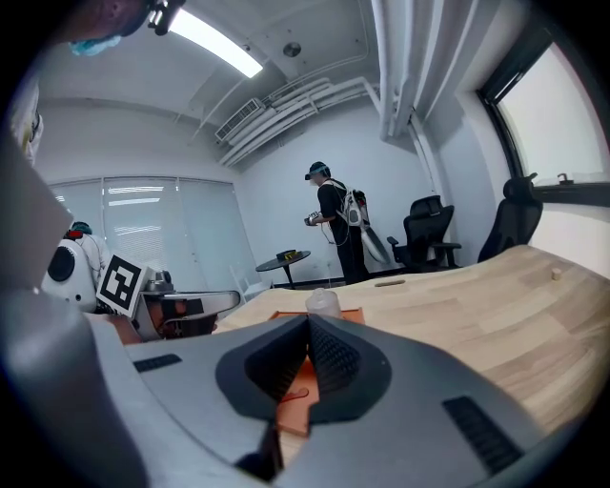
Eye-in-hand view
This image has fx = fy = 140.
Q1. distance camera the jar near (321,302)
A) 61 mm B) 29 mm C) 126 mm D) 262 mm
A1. D)

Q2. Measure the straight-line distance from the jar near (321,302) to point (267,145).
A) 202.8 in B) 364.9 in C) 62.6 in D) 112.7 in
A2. D)

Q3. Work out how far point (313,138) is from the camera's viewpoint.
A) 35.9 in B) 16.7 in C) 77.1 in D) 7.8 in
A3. C)

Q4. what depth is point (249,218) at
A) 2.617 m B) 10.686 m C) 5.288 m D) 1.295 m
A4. A)

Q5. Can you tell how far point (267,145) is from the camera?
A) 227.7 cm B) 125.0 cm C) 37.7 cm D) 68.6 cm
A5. A)

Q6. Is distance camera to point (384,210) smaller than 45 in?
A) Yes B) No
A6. B)

